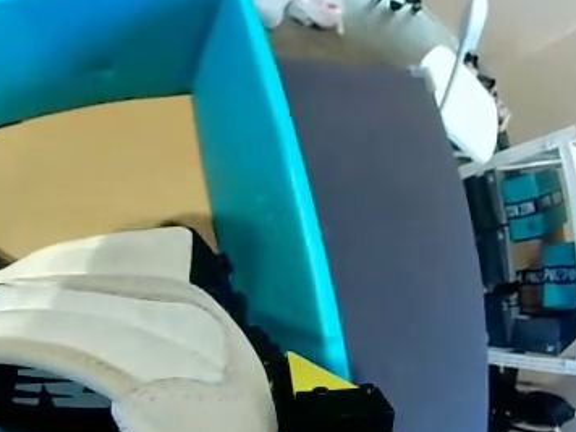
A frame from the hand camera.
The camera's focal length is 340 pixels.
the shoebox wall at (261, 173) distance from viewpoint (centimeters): 16.1
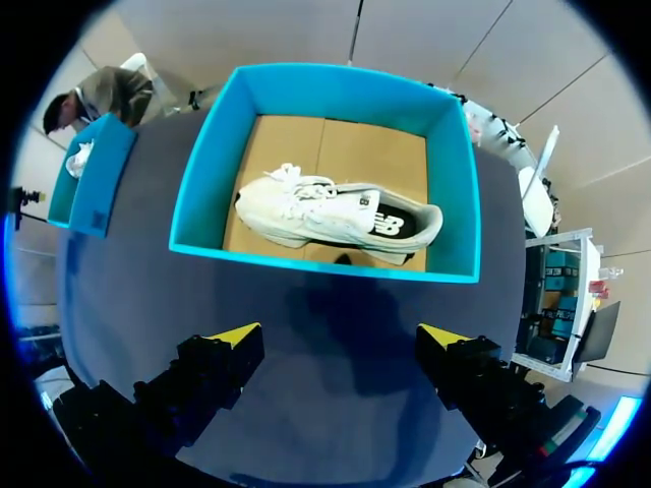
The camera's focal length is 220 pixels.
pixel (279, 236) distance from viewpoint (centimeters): 29.0
